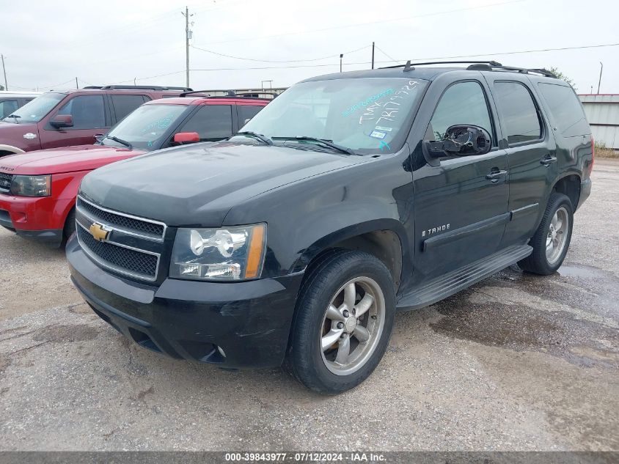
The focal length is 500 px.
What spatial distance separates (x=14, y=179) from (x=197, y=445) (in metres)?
3.95

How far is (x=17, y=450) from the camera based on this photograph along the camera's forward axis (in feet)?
7.82

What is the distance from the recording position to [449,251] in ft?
11.5

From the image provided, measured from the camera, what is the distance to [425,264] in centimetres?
335

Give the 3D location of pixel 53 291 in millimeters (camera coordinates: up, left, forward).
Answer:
(-532, 2288, 4432)

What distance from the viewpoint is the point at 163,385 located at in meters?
2.95

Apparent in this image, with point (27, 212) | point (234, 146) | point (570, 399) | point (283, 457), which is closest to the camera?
point (283, 457)

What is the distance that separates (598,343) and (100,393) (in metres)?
3.39

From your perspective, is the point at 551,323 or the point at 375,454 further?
the point at 551,323

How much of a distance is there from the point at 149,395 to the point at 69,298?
6.03ft

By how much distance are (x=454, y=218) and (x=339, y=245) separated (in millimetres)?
1066

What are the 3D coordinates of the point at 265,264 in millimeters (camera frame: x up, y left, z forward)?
(-155, 214, 2387)

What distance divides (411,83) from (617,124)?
23.5 meters

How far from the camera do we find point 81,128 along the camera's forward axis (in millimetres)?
7568

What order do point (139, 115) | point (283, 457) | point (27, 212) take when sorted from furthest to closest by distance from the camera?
point (139, 115)
point (27, 212)
point (283, 457)

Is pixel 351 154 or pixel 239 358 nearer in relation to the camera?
pixel 239 358

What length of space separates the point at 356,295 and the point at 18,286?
132 inches

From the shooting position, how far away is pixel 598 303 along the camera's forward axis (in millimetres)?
4369

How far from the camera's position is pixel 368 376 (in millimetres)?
3030

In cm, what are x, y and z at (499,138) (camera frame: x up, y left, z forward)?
(74, -150, 392)

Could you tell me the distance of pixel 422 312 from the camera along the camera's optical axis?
4.10 metres

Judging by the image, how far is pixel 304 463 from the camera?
2.35m

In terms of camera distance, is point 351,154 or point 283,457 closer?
point 283,457
